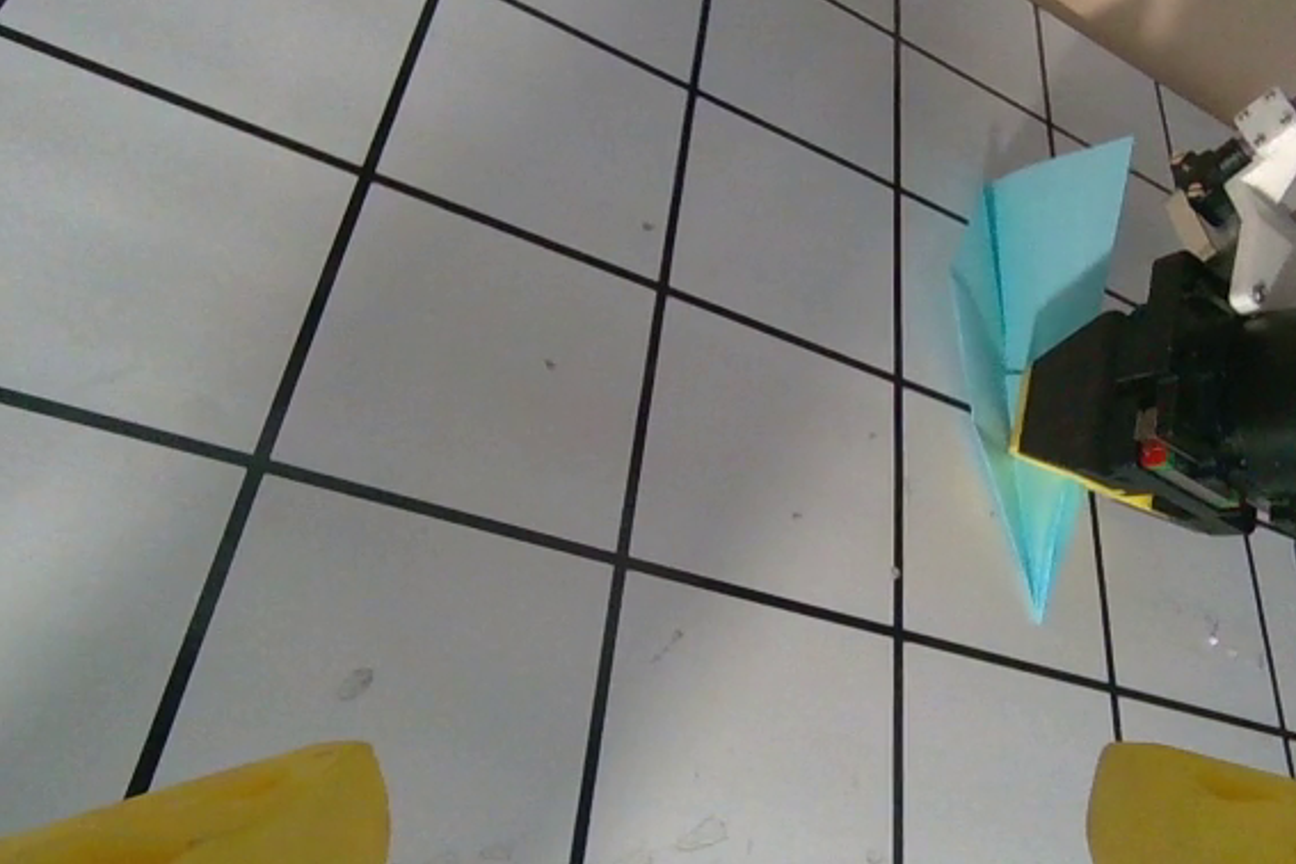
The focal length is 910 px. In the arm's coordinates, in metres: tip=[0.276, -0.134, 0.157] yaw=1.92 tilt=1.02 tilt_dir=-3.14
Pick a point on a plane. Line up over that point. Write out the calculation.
Plane: at (1036, 293)
Spot straight below the gripper: (420, 856)
Gap right in the picture ≈ 0.209 m
Gap up in the picture ≈ 0.218 m
Picture right, in the arm's axes = (cos(yaw), sin(yaw)) = (cos(1.92), sin(1.92)) = (-0.342, 0.940)
Picture up, in the arm's axes = (-sin(yaw), cos(yaw)) = (-0.940, -0.342)
Move = gap right × picture right + gap up × picture up = 0.209 × (-0.342, 0.940) + 0.218 × (-0.940, -0.342) = (-0.276, 0.122) m
Goal = tip + move = (0.276, -0.134) + (-0.276, 0.122) = (0.000, -0.012) m
Distance to move = √((-0.276)² + 0.122²) = 0.302 m
Already lined up (within 0.02 m)? 0.302 ≥ 0.02, so no
